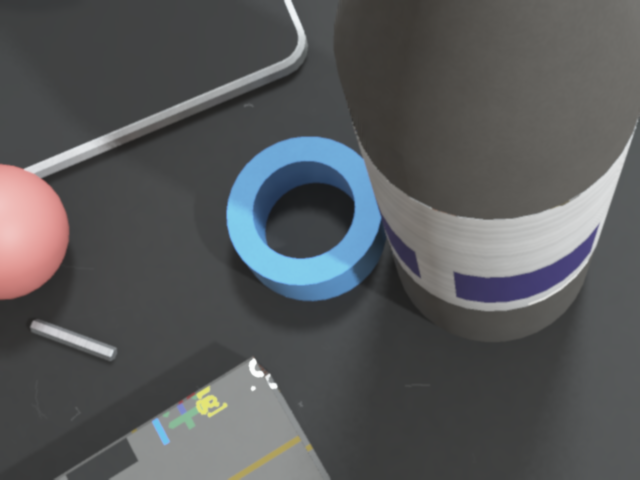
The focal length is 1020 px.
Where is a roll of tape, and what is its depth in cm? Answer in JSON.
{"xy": [285, 176], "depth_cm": 32.5}
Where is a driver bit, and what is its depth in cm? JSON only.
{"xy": [73, 339], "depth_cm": 32.7}
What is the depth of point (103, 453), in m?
0.296
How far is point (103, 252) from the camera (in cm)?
33.9
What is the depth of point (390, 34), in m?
0.166
